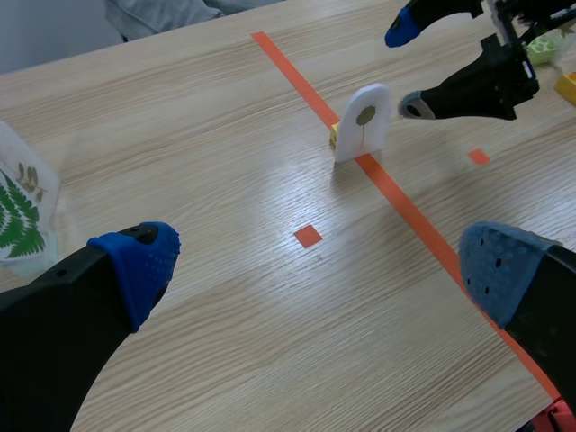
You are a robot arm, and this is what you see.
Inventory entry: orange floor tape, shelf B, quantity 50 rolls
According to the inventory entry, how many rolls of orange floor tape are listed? 50 rolls
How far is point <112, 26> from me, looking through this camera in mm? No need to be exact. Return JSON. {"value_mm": 617}
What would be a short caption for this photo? Robot grippers over a wooden table
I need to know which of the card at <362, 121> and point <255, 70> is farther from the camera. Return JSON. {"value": "point <255, 70>"}
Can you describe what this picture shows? Black robot grippers with blue fingertips reach over a light wood-grain table that has coloured tape on it and small white pieces with plant designs standing up.
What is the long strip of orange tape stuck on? It is on the wood-grain table top.
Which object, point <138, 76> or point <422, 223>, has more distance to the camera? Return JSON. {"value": "point <138, 76>"}
